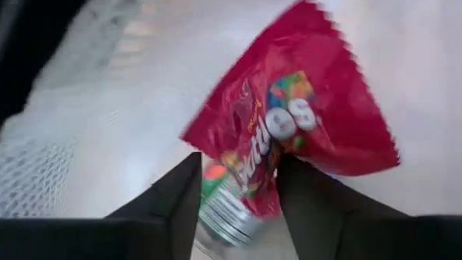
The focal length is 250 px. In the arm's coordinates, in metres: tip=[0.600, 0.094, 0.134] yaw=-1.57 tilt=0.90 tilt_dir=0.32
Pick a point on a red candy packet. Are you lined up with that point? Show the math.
Red candy packet: pixel (296, 112)
Spot straight below the gripper: (240, 163)
Offset right in the image: about 0.027 m
Offset up in the image: about 0.011 m
Image right, in the arm's axes = (cos(yaw), sin(yaw)) = (cos(-1.57), sin(-1.57)) = (0.001, -1.000)
Image up, in the arm's axes = (-sin(yaw), cos(yaw)) = (1.000, 0.001)
Move = offset right * image right + offset up * image up = 0.027 * (0.001, -1.000) + 0.011 * (1.000, 0.001) = (0.011, -0.027) m
Goal = tip + move = (0.600, 0.094) + (0.011, -0.027) = (0.611, 0.067) m
Length of the move = sqrt(0.011^2 + (-0.027)^2) = 0.029 m
Lined up (within 0.02 m)? 0.029 >= 0.02, so no
